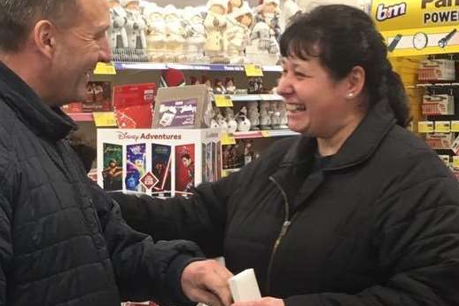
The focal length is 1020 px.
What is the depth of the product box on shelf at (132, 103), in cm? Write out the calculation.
Endpoints: (134, 83), (134, 128)
Real span ≈ 18.1 cm
Span in pixels = 128 - 83 = 45 px
Distance = focal length · real span / span in pixels = 1020 · 18.1 / 45 = 410.3 cm
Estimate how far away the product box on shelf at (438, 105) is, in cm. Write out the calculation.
Endpoints: (421, 105), (454, 104)
Real span ≈ 18.3 cm
Span in pixels = √((454 - 421)² + (105 - 104)²) = 33 px
Distance = focal length · real span / span in pixels = 1020 · 18.3 / 33 = 565.6 cm
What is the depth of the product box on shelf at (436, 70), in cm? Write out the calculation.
Endpoints: (417, 71), (455, 70)
Real span ≈ 21.1 cm
Span in pixels = √((455 - 417)² + (71 - 70)²) = 38 px
Distance = focal length · real span / span in pixels = 1020 · 21.1 / 38 = 566.4 cm
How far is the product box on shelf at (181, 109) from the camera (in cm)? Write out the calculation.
Endpoints: (153, 106), (211, 106)
Real span ≈ 21.7 cm
Span in pixels = 211 - 153 = 58 px
Distance = focal length · real span / span in pixels = 1020 · 21.7 / 58 = 381.6 cm
